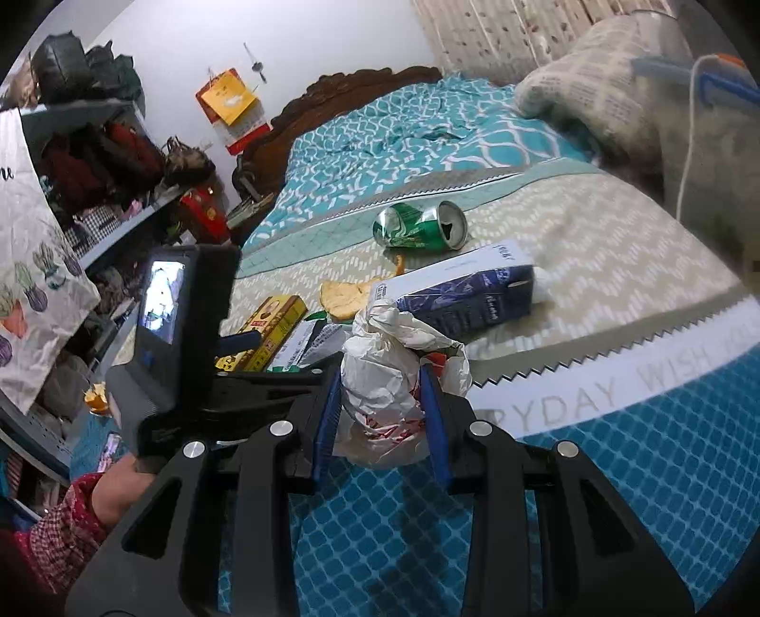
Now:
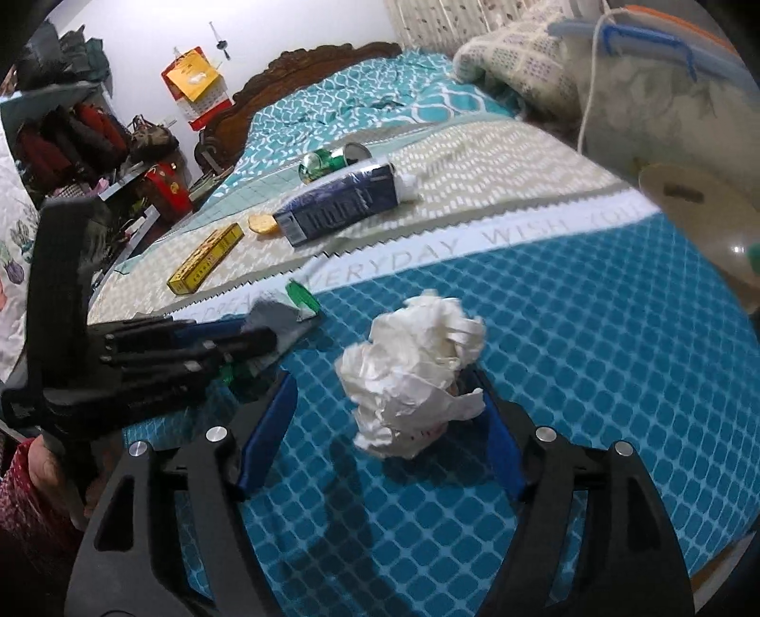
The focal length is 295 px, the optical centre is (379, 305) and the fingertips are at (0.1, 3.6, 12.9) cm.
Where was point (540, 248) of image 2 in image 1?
[691, 394]
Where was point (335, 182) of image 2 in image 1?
[458, 283]
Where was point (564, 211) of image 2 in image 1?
[703, 333]
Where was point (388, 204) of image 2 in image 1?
[519, 313]
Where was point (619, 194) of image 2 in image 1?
[741, 304]
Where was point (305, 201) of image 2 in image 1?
[415, 305]
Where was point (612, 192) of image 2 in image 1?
[736, 302]
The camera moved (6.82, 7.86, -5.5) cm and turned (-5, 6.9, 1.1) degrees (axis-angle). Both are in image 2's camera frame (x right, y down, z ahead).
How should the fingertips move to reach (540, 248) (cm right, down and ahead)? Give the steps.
Match in image 1: (691, 394)
Lens distortion: too large to triangulate
Depth ≈ 17.0 cm
Right of the camera ≈ 10.6 cm
Down from the camera ≈ -3.8 cm
Offset = (right, down, depth) − fingertips = (10.6, -3.8, 17.0) − (0.1, 3.6, 12.9) = (10.5, -7.4, 4.1) cm
Between the fingers? no
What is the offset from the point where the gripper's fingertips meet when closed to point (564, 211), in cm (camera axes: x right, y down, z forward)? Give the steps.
Match in image 1: (703, 333)
Lens distortion: too large to triangulate
Depth ≈ 18.7 cm
Right of the camera ≈ 14.4 cm
Down from the camera ≈ -7.3 cm
Offset = (right, down, depth) − fingertips = (14.4, -7.3, 18.7) − (0.1, 3.6, 12.9) = (14.3, -10.9, 5.8) cm
Between the fingers? no
